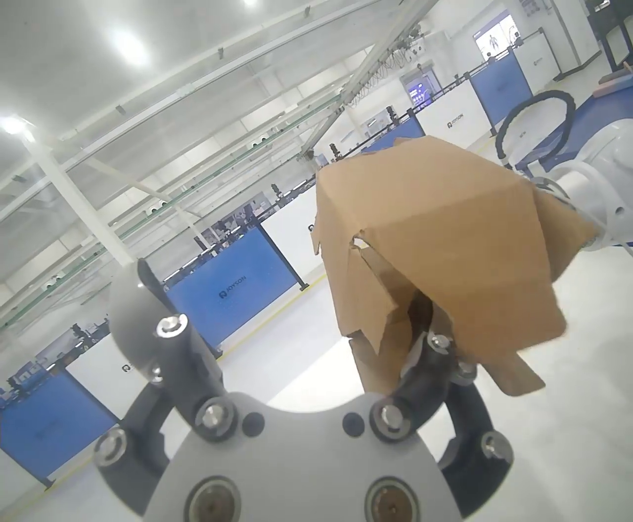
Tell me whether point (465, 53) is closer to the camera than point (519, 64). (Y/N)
N.

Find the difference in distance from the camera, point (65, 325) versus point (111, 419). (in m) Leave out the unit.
1.05

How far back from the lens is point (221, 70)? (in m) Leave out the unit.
4.25

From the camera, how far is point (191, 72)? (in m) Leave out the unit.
4.05

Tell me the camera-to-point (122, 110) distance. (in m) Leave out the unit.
3.84

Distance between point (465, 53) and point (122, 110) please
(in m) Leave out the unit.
7.24

